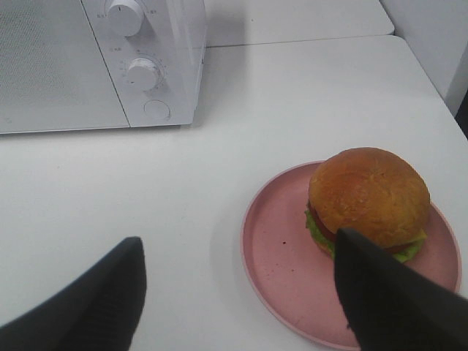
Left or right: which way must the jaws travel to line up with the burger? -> Confirmed: right.
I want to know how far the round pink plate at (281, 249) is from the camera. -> I'd estimate 391 millimetres.
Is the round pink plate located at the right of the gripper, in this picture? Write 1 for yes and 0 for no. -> 1
